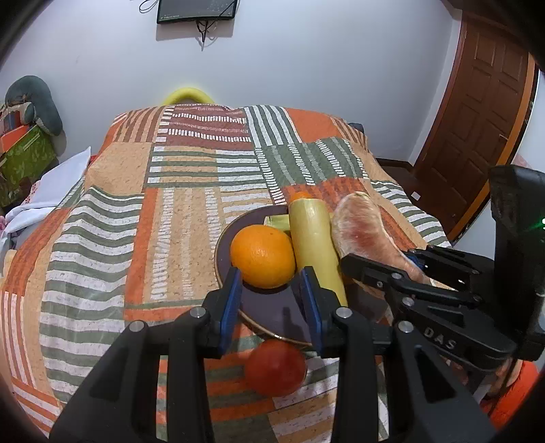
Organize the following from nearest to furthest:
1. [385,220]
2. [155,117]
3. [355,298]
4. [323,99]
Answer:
[355,298], [385,220], [155,117], [323,99]

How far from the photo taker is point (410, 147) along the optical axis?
5.672 feet

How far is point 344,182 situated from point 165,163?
316mm

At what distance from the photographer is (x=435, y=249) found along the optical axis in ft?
0.47

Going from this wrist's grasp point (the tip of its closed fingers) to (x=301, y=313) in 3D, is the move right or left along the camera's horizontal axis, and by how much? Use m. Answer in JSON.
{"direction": "right", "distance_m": 0.026}

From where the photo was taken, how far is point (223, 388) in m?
0.12

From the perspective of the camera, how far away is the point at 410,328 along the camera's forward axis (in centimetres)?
6.1

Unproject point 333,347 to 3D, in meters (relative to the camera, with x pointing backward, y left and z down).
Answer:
(-0.064, -0.022, 0.047)

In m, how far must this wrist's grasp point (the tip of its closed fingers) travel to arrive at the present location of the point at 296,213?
0.06

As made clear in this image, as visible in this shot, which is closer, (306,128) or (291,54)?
(306,128)

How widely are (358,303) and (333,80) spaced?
1382mm

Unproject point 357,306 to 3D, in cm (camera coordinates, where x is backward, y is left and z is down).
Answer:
(-18.9, -8.6, 8.8)

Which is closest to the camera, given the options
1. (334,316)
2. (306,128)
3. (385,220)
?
(334,316)

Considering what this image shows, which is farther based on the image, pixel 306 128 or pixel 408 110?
pixel 408 110

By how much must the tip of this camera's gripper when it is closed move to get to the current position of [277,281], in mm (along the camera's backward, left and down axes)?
(-41, -3, 18)

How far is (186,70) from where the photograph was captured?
847 millimetres

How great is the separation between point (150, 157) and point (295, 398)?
1.285 ft

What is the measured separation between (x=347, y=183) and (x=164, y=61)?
1.12 meters

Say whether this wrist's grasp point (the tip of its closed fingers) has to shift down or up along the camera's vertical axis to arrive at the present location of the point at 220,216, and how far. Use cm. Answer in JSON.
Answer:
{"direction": "up", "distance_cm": 3.9}

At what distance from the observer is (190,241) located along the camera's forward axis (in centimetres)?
23.1

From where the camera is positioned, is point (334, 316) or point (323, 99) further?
point (323, 99)

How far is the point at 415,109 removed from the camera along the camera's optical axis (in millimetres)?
1384

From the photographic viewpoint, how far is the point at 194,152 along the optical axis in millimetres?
346

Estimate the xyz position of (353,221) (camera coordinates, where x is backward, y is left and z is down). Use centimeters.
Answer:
(-15.5, -6.2, 0.1)

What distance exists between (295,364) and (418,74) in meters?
2.04

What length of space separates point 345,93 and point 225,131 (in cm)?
118.5

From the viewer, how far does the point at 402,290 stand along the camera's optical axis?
101mm
